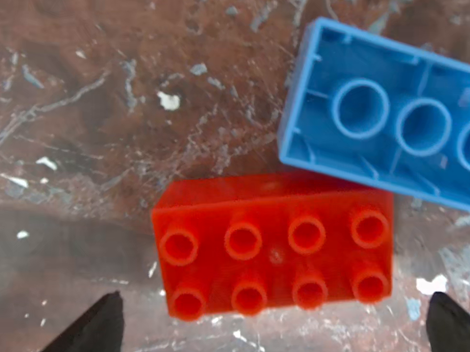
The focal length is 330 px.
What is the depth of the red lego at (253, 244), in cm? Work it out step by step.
True span ≈ 6.0 cm
Opposite edges: (158, 253), (392, 232)
Span in the image = √((392 - 158)² + (253 - 232)²) = 235 px
Depth = focal length × true span / span in the image = 330 × 6.0 / 235 = 8.4 cm
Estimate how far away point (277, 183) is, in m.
0.093
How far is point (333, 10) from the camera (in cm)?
9.2
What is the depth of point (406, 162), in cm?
8.5
